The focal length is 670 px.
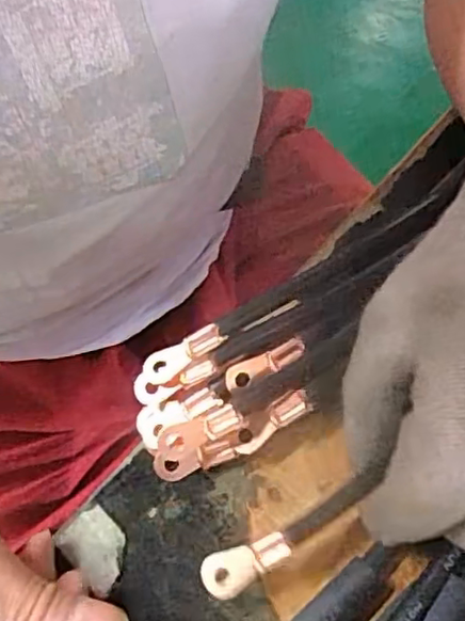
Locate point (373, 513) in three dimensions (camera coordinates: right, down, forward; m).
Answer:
(0.052, 0.075, 0.252)

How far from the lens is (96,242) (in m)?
0.33

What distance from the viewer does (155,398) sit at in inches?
11.31

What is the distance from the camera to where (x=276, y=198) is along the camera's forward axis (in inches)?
18.81

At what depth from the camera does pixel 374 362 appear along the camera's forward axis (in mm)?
249

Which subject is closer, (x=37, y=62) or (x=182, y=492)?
(x=37, y=62)

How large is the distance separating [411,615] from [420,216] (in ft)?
0.54

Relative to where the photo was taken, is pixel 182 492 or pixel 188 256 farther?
pixel 188 256

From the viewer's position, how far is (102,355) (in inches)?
18.36

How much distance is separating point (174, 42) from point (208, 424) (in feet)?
0.53

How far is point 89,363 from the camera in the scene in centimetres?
46.4

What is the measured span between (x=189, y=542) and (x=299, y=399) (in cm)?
7.6

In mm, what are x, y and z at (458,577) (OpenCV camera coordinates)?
(87, 103, 265)

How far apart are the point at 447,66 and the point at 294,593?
260 mm

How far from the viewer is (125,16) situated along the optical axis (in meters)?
0.26

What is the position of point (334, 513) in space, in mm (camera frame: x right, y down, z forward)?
(40, 79, 264)

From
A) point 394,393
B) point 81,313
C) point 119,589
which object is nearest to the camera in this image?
point 394,393

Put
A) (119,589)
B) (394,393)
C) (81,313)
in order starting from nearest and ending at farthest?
(394,393) → (119,589) → (81,313)

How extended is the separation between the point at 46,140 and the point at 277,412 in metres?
0.15

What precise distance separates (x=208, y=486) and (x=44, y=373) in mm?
207

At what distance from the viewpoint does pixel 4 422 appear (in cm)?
44.9

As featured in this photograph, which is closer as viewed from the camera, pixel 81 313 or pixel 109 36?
pixel 109 36

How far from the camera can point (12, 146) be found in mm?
270
